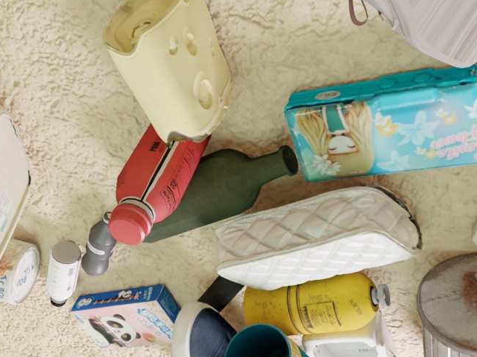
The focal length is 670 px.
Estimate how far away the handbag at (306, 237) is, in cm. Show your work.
Edges: (217, 270), (417, 224)
True span across the view ≈ 21.6 cm
Span in the image = √((417 - 217)² + (270 - 224)²) = 205 px
Depth = focal length × true span / span in the image = 670 × 21.6 / 205 = 70.6 cm
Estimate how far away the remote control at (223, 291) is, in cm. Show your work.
Edges: (197, 301), (243, 286)
True span across the view ≈ 6.2 cm
Span in the image = √((243 - 197)² + (301 - 286)²) = 48 px
Depth = focal length × true span / span in the image = 670 × 6.2 / 48 = 86.5 cm
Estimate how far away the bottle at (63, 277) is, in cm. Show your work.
Edges: (68, 240), (58, 307)
True span across the view ≈ 9.3 cm
Span in the image = √((68 - 58)² + (307 - 240)²) = 68 px
Depth = focal length × true span / span in the image = 670 × 9.3 / 68 = 91.6 cm
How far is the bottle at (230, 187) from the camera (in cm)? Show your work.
Edges: (144, 241), (293, 150)
True span across the view ≈ 18.7 cm
Span in the image = √((293 - 144)² + (241 - 150)²) = 175 px
Depth = focal length × true span / span in the image = 670 × 18.7 / 175 = 71.6 cm
